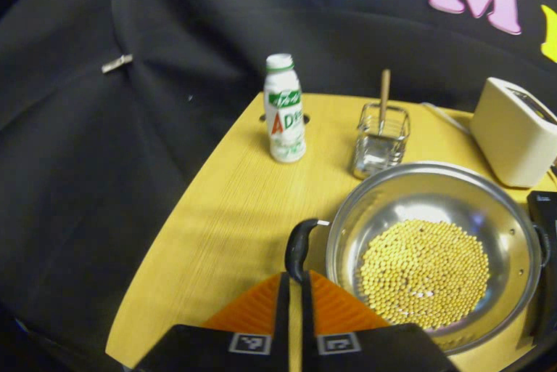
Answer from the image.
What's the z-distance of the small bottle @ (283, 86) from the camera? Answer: 30.5cm.
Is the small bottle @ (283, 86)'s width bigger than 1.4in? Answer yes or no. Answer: Yes.
